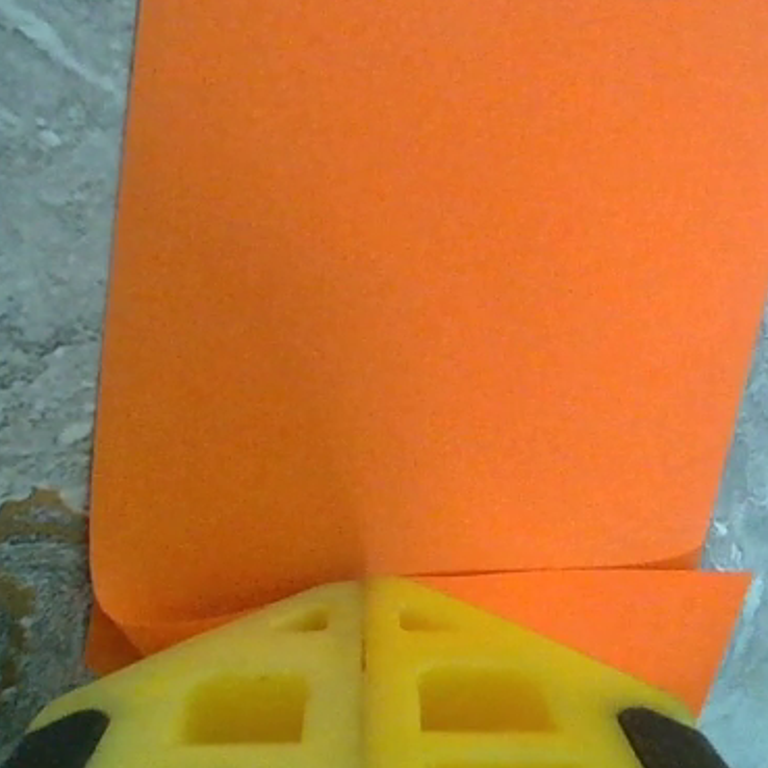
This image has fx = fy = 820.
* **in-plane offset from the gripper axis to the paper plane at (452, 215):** Right: 1.0 cm, up: 4.4 cm.
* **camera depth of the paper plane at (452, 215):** 8.7 cm.
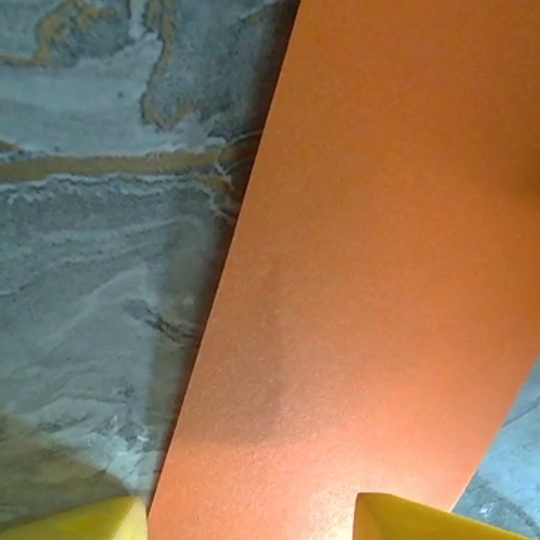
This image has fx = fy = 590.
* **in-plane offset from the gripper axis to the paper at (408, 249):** Right: 2.6 cm, up: 3.9 cm.
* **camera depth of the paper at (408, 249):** 9.6 cm.
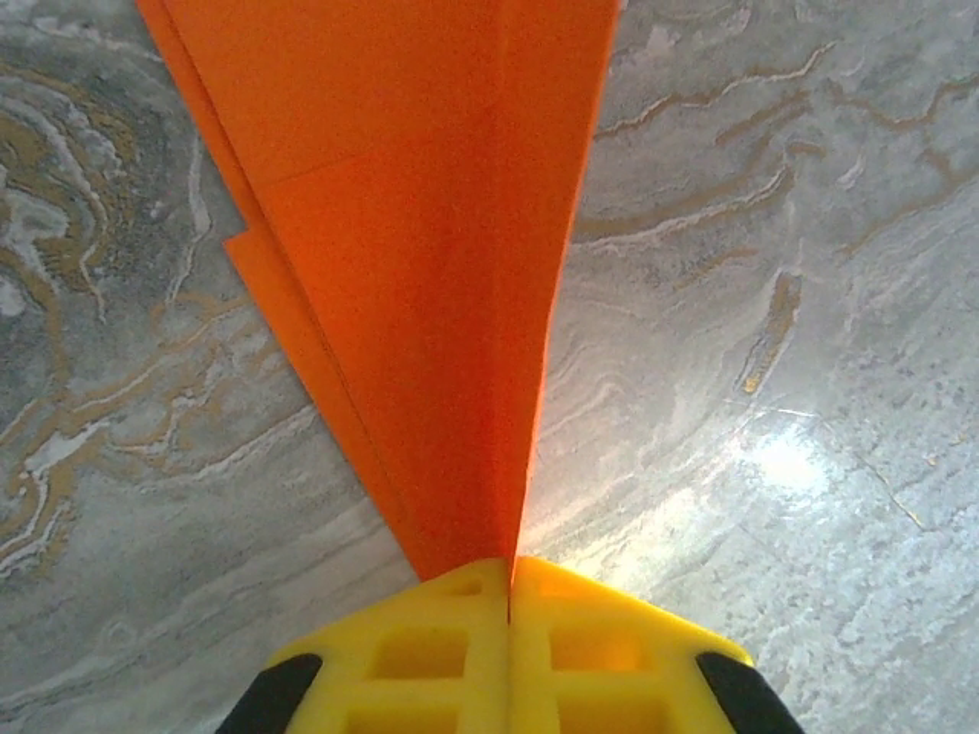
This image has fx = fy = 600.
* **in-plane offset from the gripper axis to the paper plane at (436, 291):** Left: 1.1 cm, up: 4.2 cm.
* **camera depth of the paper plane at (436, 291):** 9.5 cm.
